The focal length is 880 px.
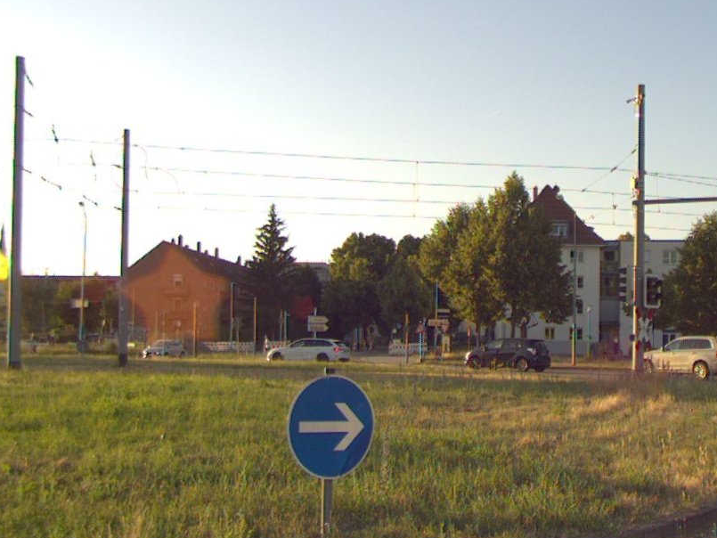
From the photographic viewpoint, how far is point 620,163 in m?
28.3

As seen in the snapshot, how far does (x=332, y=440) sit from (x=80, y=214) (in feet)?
201

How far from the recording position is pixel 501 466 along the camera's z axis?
7305mm

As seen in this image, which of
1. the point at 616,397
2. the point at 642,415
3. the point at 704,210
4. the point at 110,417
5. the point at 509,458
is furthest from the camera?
the point at 704,210

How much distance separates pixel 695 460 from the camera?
8135 millimetres

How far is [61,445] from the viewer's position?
8046 millimetres

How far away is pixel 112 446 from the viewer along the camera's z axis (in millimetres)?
7962

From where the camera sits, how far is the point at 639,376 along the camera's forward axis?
2033 centimetres

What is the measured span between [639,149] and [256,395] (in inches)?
683

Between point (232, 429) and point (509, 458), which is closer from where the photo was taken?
point (509, 458)

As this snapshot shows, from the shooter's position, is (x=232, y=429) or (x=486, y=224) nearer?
(x=232, y=429)

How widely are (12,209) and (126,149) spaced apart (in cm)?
950

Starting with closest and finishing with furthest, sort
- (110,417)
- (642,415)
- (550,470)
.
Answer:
(550,470) → (110,417) → (642,415)

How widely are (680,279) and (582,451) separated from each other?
2093 inches

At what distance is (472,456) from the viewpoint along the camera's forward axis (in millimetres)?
7800

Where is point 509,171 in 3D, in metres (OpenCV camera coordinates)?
(10.36, -6.33, 59.30)

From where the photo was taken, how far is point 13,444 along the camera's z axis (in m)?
8.05

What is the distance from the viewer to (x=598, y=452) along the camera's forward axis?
28.6 feet

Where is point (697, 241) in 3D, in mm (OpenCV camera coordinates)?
(23282, -1801, 58551)

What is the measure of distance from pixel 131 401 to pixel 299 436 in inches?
265

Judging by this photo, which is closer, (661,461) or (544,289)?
(661,461)

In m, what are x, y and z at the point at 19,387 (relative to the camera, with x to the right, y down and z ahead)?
(-5.07, 1.73, 13.58)

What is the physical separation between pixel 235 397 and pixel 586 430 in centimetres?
491
